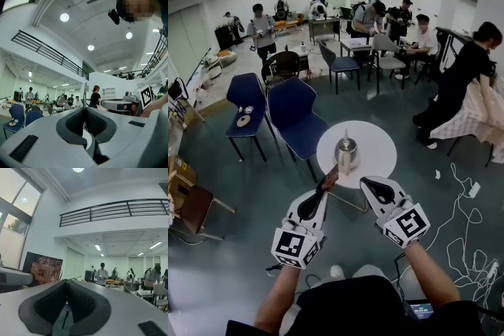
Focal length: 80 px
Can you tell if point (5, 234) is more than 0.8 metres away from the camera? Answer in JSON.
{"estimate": true}
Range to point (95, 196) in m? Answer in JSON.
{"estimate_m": 3.64}
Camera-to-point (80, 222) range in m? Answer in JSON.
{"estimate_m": 3.56}
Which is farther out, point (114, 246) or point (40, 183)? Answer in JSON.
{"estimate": "point (114, 246)"}
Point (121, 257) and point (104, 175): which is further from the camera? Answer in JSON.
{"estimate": "point (121, 257)"}
